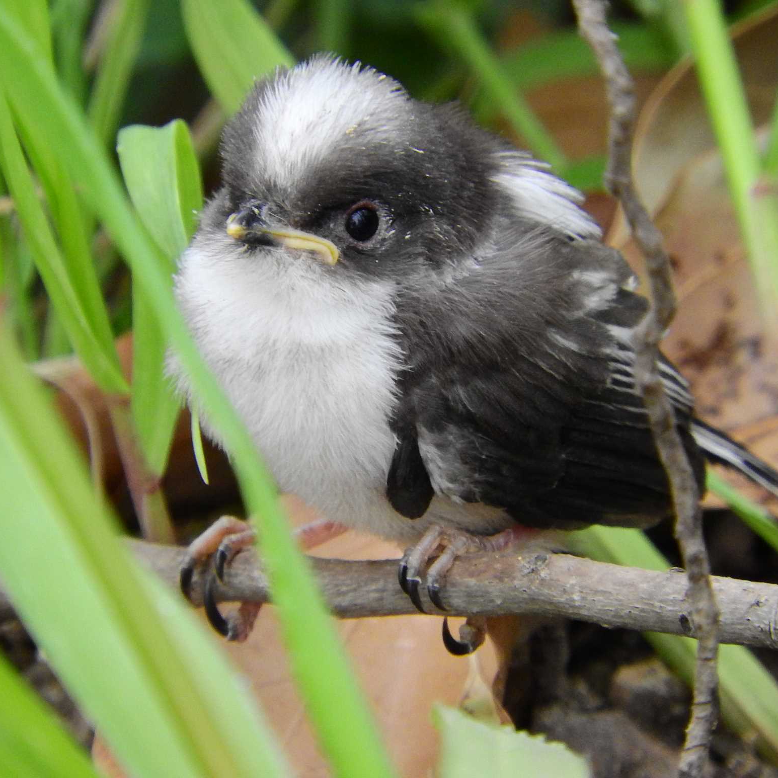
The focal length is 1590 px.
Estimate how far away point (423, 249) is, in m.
0.134
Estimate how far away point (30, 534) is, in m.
0.091
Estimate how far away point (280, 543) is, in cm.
9.2
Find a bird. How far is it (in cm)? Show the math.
Position in the image: (425, 330)
Edge pixels: (223, 133), (637, 527)
Span in the image = √((637 − 223)² + (527 − 133)²) = 572 px
Actual span ≈ 4.8 cm
Distance = focal length × actual span ÷ span in the image = 1590 × 4.8 ÷ 572 = 13.3 cm
